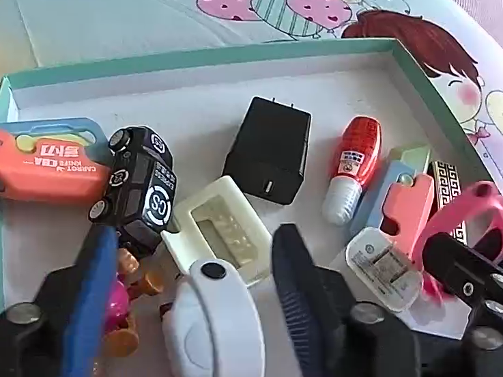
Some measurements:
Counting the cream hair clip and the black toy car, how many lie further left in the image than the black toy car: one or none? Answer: none
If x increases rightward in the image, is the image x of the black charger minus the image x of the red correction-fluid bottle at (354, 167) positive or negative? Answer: negative
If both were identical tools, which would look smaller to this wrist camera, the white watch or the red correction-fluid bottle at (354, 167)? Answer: the red correction-fluid bottle
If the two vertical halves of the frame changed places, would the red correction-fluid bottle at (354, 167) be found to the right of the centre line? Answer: no
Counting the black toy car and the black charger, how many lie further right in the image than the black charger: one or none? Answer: none
